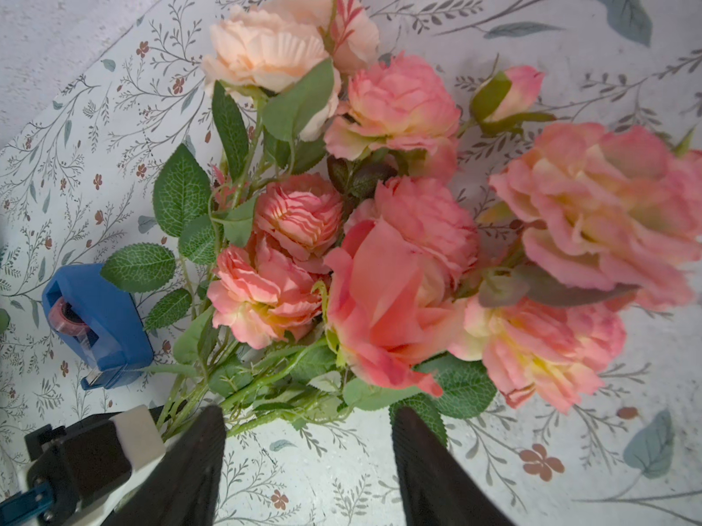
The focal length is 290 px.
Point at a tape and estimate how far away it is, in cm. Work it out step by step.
Location: (101, 323)
Edge pixels: (66, 265), (129, 383)
Size in the image = sqrt((129 - 66)^2 + (383 - 265)^2) = 134 px
Physical size: about 12.4 cm
Distance = focal length * physical size / size in the image = 290 * 12.4 / 134 = 26.8 cm
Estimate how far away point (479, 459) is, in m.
0.178
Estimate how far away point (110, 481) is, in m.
0.138
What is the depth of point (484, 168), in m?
0.184
